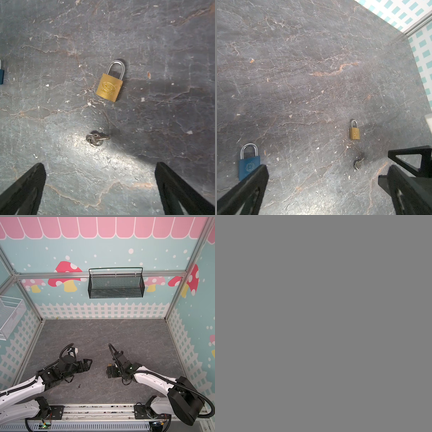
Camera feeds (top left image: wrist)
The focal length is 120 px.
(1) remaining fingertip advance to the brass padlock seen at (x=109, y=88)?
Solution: 6.5 cm
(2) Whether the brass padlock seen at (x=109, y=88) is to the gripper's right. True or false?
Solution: true
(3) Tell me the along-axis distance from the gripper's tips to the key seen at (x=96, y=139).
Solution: 5.2 cm
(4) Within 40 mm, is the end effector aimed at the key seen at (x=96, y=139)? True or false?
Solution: true
